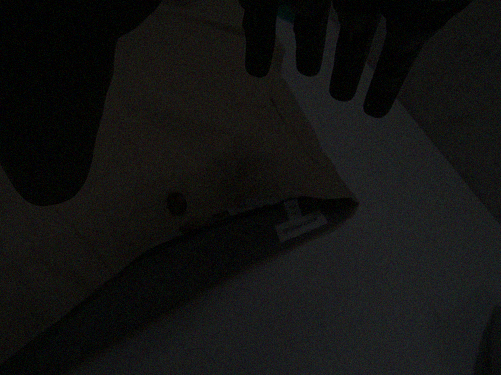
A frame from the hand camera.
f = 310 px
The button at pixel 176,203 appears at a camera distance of 239 millimeters.
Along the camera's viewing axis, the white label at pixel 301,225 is 315 millimeters out.
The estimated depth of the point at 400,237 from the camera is 395 millimeters.
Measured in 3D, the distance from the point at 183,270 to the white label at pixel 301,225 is 138 millimeters.
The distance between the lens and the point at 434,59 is 628 millimeters.
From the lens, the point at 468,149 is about 617 millimeters away.
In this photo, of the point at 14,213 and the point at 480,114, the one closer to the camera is the point at 14,213.
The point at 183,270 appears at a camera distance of 224 millimeters.
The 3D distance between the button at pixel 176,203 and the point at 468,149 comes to 634 millimeters.
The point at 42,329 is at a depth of 159 millimeters.
